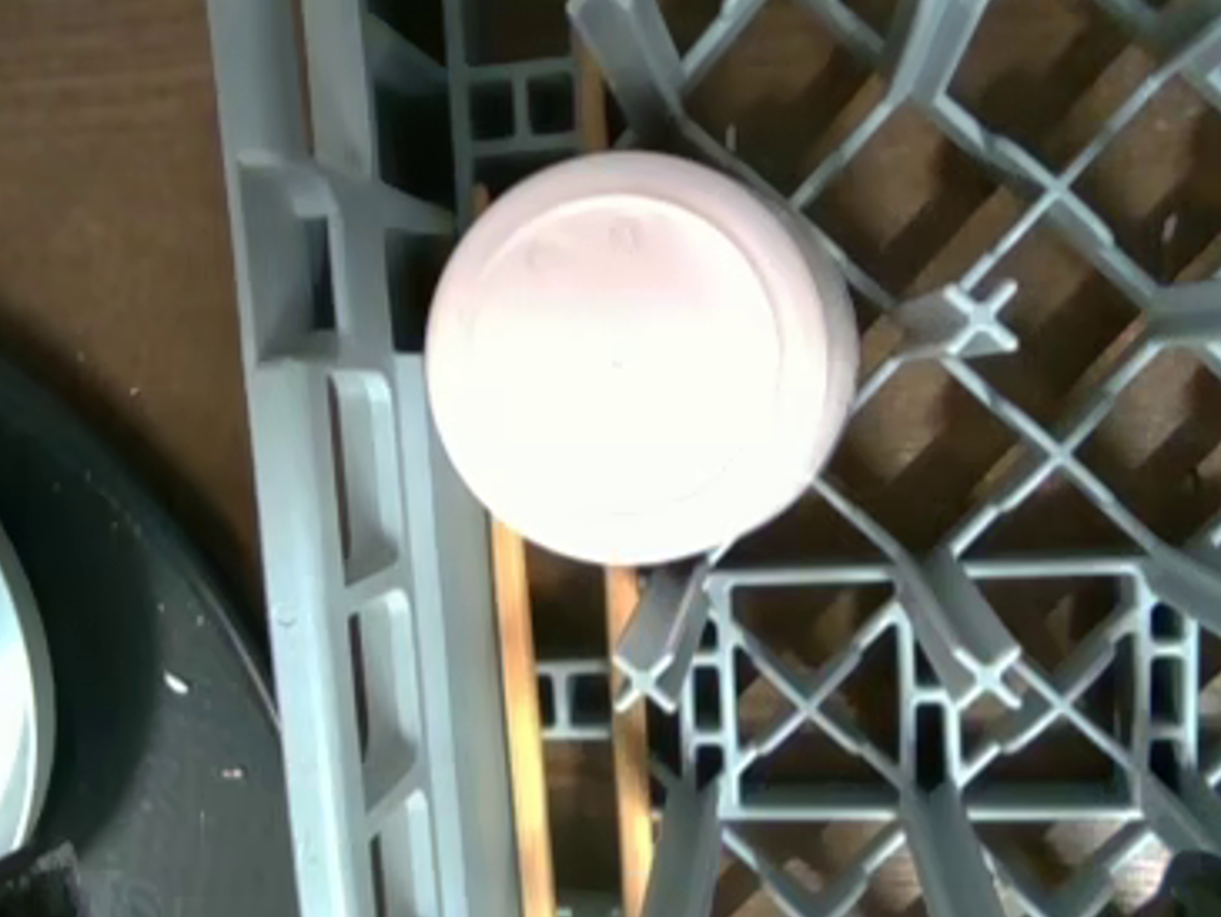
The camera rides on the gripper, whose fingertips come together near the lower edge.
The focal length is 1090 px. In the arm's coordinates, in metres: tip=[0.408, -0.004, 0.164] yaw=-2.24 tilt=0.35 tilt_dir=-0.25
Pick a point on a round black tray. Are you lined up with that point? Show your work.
Round black tray: at (168, 774)
Where the gripper would land: (683, 665)
Offset right in the image ≈ -0.145 m
Offset up in the image ≈ -0.059 m
Image right, in the arm's axes = (cos(yaw), sin(yaw)) = (cos(-2.24), sin(-2.24)) = (-0.620, -0.784)
Image up, in the arm's axes = (-sin(yaw), cos(yaw)) = (0.784, -0.620)
Move = offset right × image right + offset up × image up = -0.145 × (-0.620, -0.784) + (-0.059) × (0.784, -0.620) = (0.044, 0.150) m
Goal = tip + move = (0.408, -0.004) + (0.044, 0.150) = (0.452, 0.146) m
Length of the move = √(0.044² + 0.150²) = 0.156 m
Lined up (within 0.02 m)? 0.156 ≥ 0.02, so no
